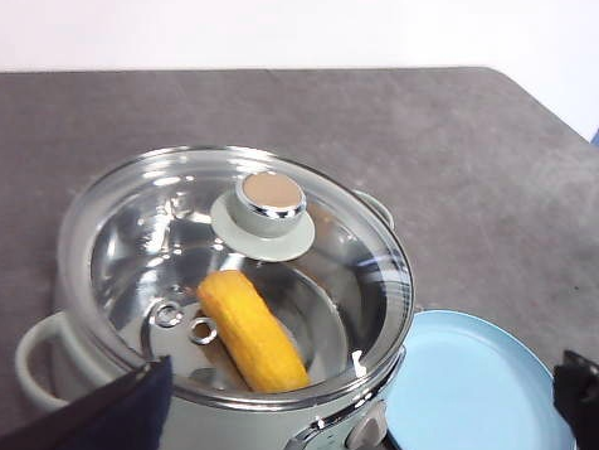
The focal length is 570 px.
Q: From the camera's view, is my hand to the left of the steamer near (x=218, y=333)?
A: no
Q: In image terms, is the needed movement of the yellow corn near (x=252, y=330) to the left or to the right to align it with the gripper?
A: right
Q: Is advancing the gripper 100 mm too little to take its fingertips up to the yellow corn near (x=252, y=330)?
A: yes
